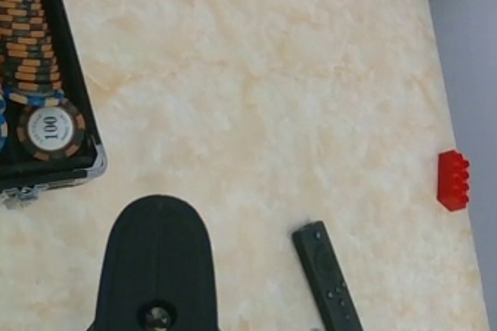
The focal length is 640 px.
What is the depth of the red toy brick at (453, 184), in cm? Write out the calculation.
True span: about 7.2 cm
Edges: (452, 210), (455, 150)
Span in pixels = sqrt((455 - 452)^2 + (210 - 150)^2) = 60 px
Depth = focal length * true span / span in pixels = 640 * 7.2 / 60 = 76.8 cm
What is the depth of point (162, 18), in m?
0.49
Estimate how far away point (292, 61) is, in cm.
59.5
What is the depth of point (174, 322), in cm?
8.0
